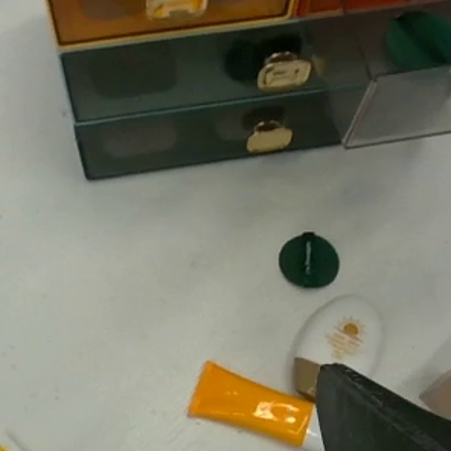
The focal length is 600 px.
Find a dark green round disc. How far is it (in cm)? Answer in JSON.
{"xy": [307, 256], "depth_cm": 51.0}
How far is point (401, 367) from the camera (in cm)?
48.0
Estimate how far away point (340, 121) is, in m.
0.366
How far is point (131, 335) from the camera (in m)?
0.494
